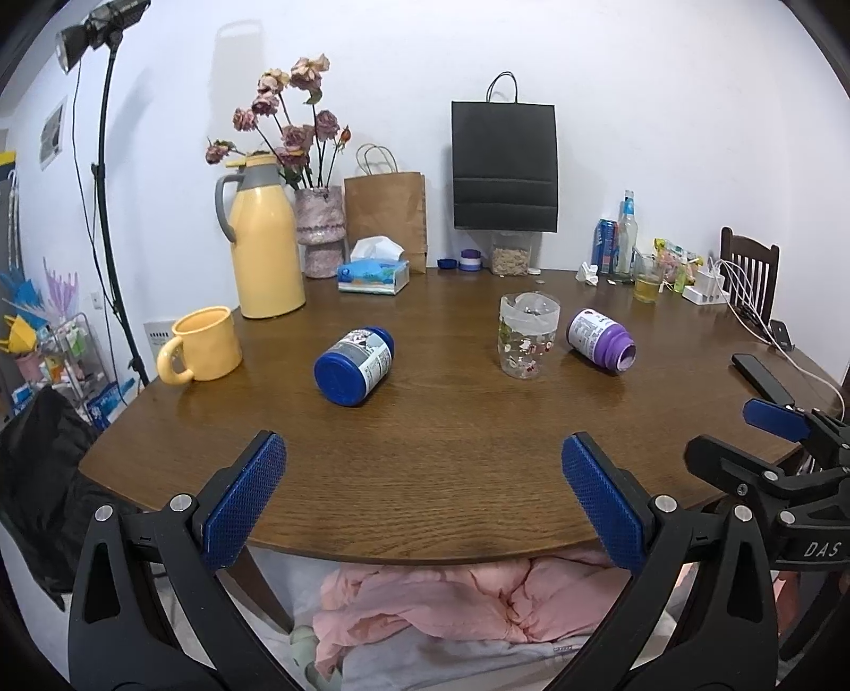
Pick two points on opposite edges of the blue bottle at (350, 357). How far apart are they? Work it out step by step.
Physical span: about 6.0 cm
Endpoints: (336, 343), (376, 384)
Span in pixels = sqrt((376 - 336)^2 + (384 - 343)^2) = 57 px
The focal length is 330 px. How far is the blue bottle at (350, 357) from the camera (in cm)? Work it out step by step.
Distance from the camera = focal length * physical span / span in pixels = 330 * 6.0 / 57 = 34.7 cm
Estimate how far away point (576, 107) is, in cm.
67.9
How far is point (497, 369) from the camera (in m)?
0.413
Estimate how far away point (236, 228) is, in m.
0.503
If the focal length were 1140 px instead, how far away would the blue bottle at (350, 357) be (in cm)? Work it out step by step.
Distance from the camera = focal length * physical span / span in pixels = 1140 * 6.0 / 57 = 120.0 cm
